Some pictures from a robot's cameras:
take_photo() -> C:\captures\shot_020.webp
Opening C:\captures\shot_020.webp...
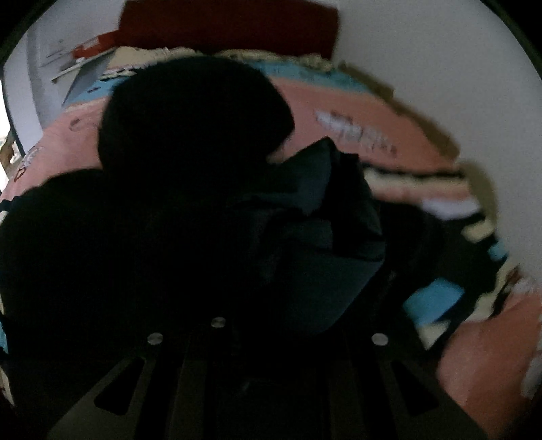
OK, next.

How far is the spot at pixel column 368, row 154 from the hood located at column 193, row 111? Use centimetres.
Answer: 39.5cm
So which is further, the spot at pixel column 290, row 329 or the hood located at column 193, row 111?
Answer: the hood located at column 193, row 111
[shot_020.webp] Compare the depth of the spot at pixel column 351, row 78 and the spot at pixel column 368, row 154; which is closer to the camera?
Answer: the spot at pixel column 368, row 154
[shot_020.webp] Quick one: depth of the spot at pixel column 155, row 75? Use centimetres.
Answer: 20.1cm
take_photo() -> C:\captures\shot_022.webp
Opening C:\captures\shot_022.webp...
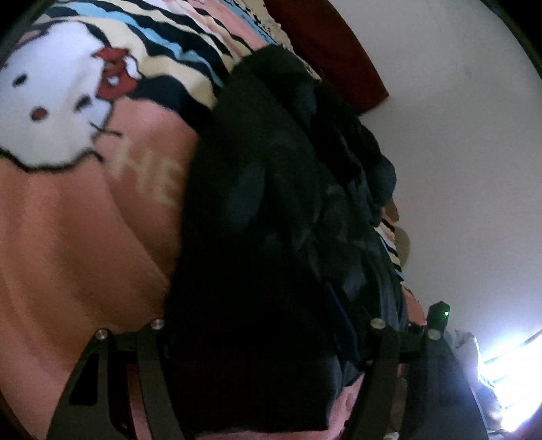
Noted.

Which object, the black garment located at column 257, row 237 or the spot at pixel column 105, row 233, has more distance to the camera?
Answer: the black garment located at column 257, row 237
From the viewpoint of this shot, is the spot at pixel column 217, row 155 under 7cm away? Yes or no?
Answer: no
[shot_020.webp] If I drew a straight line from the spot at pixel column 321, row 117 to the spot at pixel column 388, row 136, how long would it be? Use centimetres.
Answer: 23.4cm
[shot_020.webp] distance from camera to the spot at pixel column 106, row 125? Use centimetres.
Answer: 19.9cm
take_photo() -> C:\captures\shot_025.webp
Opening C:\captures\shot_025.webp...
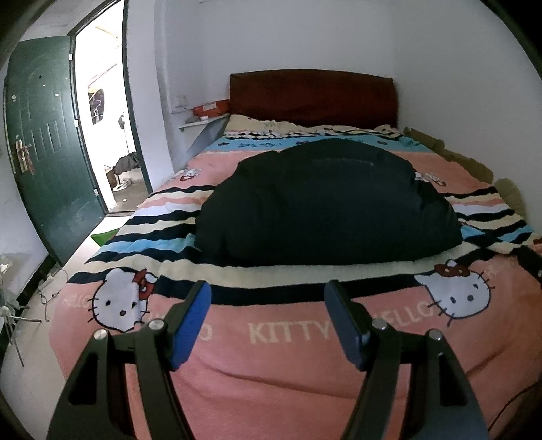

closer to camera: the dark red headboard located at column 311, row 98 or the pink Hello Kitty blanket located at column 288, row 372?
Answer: the pink Hello Kitty blanket
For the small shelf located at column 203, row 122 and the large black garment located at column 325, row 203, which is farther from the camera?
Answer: the small shelf
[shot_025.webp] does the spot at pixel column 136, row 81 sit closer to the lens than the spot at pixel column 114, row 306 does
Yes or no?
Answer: no
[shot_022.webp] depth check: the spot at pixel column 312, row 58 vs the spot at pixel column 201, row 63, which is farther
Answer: the spot at pixel column 312, row 58
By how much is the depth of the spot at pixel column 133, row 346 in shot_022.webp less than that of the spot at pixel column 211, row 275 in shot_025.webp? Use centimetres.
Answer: 25.4cm
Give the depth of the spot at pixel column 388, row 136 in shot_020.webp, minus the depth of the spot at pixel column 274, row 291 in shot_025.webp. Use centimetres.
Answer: 26.1cm
